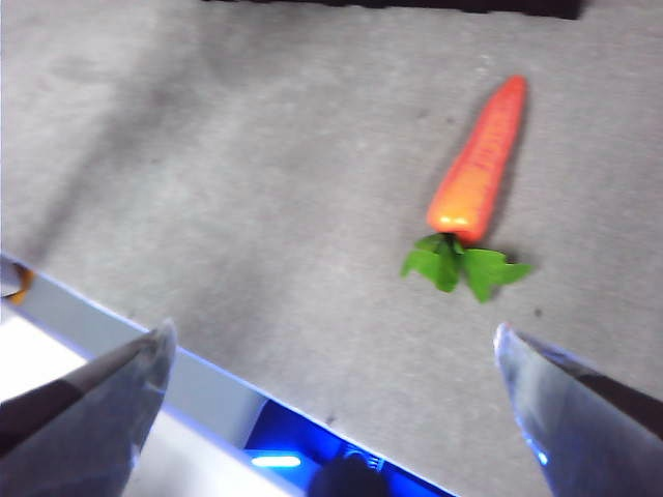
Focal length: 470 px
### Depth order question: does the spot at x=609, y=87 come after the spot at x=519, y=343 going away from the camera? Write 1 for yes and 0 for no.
1

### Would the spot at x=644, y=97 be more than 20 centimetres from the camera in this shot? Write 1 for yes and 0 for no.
1

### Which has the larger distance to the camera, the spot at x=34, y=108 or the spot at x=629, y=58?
the spot at x=34, y=108

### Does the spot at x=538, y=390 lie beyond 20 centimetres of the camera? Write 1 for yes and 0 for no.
0

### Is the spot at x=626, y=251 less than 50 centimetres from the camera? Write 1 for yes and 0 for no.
1

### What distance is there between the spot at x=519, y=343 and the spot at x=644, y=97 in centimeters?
approx. 29.8 centimetres

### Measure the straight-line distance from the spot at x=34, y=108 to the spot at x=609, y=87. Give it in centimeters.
approx. 63.4 centimetres

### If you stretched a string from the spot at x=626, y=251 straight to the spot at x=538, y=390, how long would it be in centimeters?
approx. 24.1 centimetres

